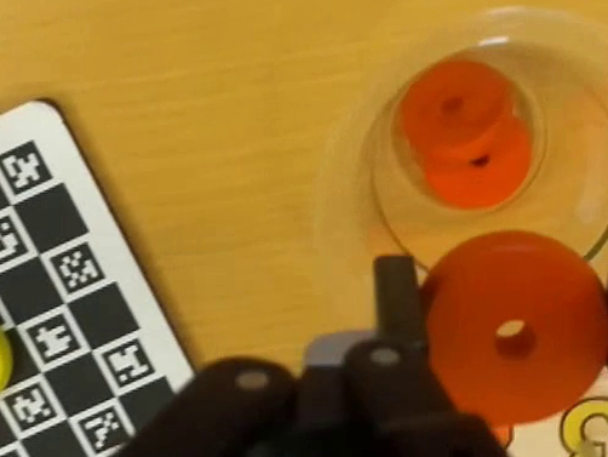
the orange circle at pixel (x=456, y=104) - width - 4 cm
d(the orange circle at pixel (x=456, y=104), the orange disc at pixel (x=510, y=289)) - 14 cm
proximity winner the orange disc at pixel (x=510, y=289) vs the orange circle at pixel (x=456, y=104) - the orange disc
